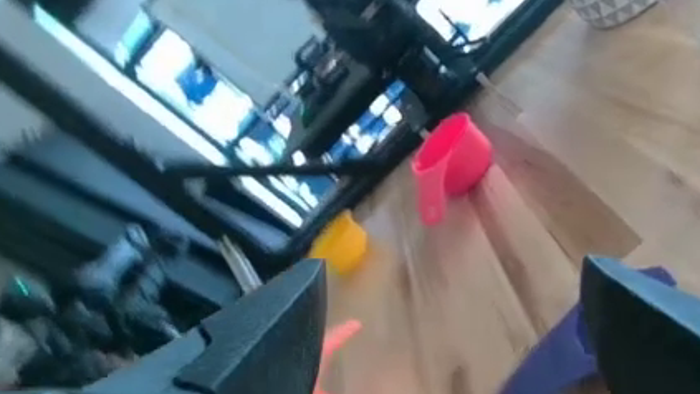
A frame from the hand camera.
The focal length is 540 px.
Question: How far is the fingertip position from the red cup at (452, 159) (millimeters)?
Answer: 418

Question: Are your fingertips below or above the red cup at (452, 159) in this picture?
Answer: below

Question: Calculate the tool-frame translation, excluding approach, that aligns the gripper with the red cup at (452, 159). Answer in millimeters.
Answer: right: 31 / down: 103

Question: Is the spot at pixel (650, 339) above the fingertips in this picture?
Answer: no

